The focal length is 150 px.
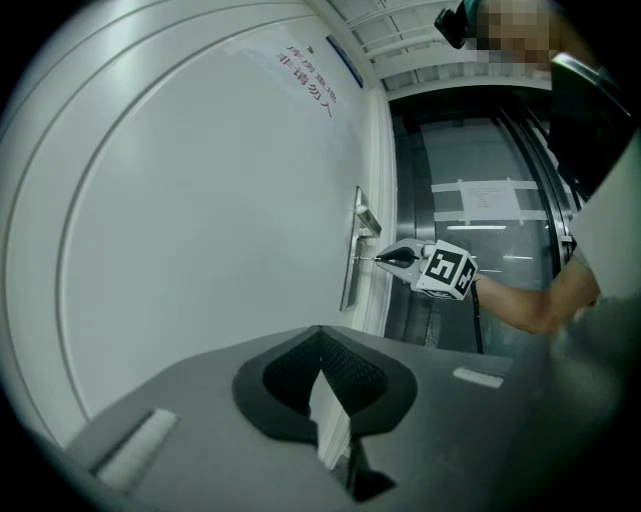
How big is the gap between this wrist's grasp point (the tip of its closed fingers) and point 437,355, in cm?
7.4

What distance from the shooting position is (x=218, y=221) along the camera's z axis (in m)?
0.14

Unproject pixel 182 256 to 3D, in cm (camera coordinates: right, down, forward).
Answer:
(-13.1, 0.3, 11.4)

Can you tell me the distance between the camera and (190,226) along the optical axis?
0.391 feet

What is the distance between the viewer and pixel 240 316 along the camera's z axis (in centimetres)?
16.2

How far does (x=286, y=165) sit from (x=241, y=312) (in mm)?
213

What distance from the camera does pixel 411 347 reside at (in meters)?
0.07

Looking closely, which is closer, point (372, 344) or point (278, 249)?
point (372, 344)

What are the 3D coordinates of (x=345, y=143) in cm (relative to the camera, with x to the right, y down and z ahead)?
(6.4, -28.3, 33.3)

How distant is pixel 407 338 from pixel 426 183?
2.780ft

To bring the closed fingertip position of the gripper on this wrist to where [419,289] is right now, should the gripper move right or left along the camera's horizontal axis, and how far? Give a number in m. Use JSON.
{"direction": "right", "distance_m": 0.163}

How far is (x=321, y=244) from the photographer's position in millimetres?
278

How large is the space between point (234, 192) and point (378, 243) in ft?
1.28

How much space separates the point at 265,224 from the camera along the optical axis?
0.19 meters

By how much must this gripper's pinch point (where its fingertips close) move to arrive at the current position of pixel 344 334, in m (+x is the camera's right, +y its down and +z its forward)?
(0.008, 0.000, -0.018)

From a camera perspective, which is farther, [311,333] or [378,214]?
[378,214]

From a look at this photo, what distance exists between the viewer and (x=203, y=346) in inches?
4.90

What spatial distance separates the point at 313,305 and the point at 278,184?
211 mm

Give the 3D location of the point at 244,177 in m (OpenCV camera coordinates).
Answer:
(-0.090, -0.092, 0.159)

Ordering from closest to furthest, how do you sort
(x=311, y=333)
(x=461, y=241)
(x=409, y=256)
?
1. (x=311, y=333)
2. (x=409, y=256)
3. (x=461, y=241)

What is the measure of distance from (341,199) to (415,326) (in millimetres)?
694

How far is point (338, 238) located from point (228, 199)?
22.6cm

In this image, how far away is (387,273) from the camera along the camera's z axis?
1.482 ft

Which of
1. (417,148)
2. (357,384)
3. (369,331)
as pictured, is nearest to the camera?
(357,384)

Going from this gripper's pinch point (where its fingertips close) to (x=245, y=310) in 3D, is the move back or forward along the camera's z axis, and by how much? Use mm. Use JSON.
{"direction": "forward", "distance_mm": 58}

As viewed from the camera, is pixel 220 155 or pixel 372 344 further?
pixel 220 155

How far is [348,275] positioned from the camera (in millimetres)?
356
